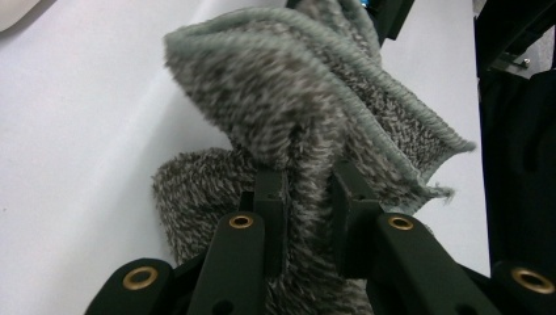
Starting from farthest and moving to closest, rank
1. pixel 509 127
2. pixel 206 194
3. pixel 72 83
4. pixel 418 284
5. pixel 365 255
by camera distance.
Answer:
1. pixel 509 127
2. pixel 72 83
3. pixel 206 194
4. pixel 365 255
5. pixel 418 284

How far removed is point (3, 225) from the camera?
0.451 ft

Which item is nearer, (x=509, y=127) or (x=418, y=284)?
(x=418, y=284)

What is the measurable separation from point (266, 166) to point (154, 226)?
0.084 m

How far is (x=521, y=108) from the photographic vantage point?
29.2cm

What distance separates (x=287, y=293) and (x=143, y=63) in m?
0.165

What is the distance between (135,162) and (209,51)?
9.9 centimetres

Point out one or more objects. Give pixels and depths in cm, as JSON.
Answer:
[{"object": "cloth", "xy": [308, 110], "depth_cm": 8.8}]

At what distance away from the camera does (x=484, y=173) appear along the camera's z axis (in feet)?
0.885

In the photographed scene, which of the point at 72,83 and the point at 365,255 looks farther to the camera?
the point at 72,83

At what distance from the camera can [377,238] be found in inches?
2.75

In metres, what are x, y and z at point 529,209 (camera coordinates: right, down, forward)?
(0.205, 0.042, 0.231)

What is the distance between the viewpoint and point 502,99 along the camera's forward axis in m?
0.313

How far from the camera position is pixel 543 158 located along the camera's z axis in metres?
0.249

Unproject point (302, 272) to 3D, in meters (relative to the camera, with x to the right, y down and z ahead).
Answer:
(0.008, 0.037, 0.092)

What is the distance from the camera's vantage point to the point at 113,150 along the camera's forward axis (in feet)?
0.521

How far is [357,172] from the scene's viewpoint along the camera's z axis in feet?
0.292

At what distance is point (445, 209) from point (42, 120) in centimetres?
24.2
